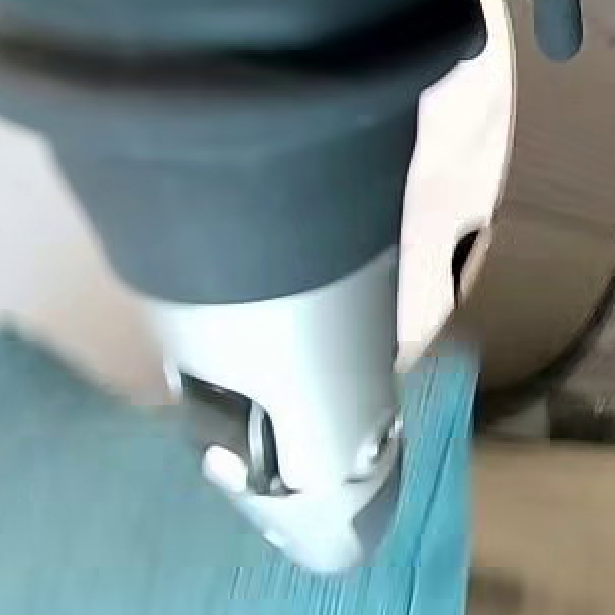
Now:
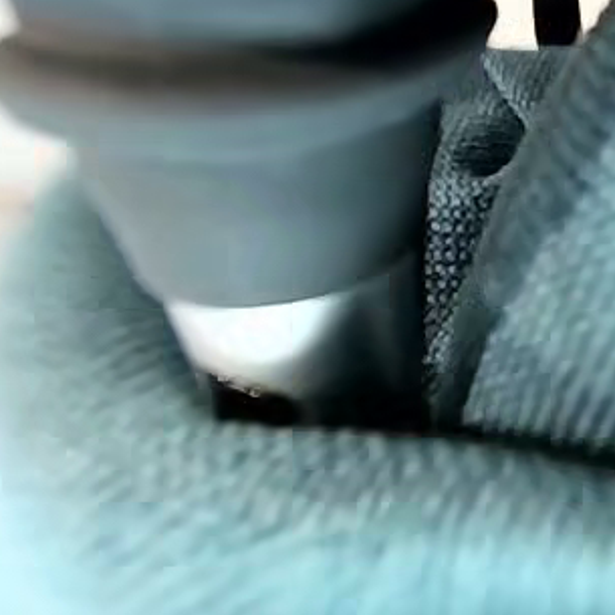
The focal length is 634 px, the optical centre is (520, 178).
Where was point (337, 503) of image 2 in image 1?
out of view
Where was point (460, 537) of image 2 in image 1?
out of view
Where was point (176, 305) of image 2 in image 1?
on the gripper
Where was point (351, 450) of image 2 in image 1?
out of view
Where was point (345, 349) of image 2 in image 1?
on the gripper
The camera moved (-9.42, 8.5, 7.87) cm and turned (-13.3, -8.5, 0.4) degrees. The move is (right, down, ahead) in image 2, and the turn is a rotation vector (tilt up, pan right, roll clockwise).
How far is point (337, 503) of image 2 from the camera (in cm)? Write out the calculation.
Same point in image 1: out of view, so can't triangulate
Depth ≈ 6.1 cm
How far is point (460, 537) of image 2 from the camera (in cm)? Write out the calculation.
Same point in image 1: out of view, so can't triangulate
Depth ≈ 5.7 cm
